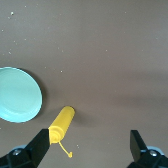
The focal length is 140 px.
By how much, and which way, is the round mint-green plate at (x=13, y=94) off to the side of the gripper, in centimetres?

left: 29.3 centimetres

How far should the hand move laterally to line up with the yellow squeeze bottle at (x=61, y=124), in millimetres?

left: 95 millimetres

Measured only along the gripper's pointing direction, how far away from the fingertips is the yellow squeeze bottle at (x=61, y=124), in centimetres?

around 22.3 centimetres

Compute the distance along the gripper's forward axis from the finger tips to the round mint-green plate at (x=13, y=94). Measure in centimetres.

around 32.7 centimetres

